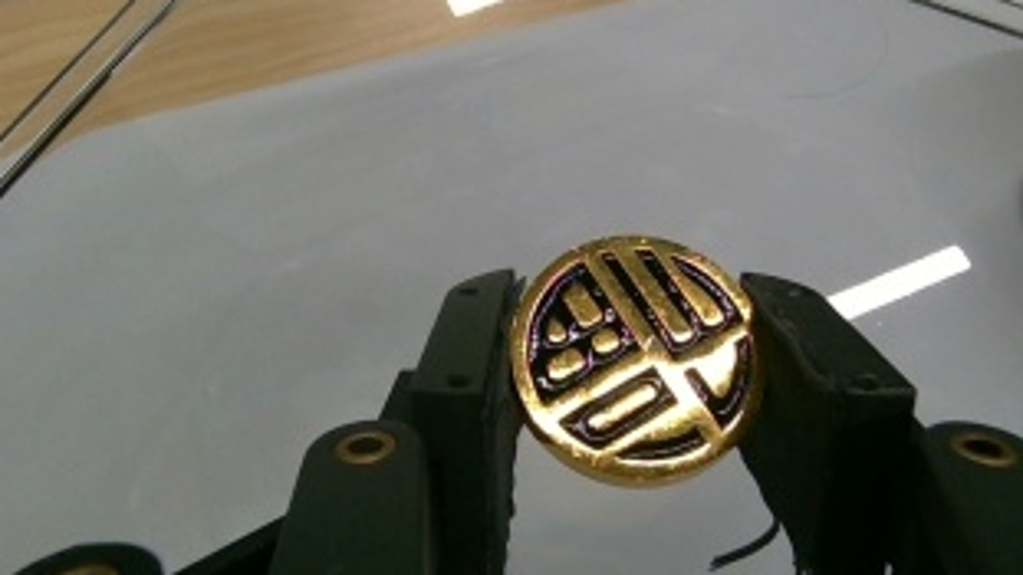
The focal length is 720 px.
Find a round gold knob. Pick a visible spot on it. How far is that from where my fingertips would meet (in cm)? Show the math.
Where the fingertips would meet: at (626, 340), depth ≈ 11.4 cm
Round gold knob: at (636, 356), depth ≈ 9.0 cm
Ahead = object depth − fingertip depth = 9.0 − 11.4 = -2.4 cm
Right of the fingertips ≈ -0.1 cm
Down from the fingertips ≈ 0.1 cm
Straight-line distance = √(ahead² + right² + down²) = √((-2.4)² + (-0.1)² + 0.1²) = 2.4 cm
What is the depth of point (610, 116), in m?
0.25
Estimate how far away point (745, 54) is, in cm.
26.6
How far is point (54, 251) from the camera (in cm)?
20.7
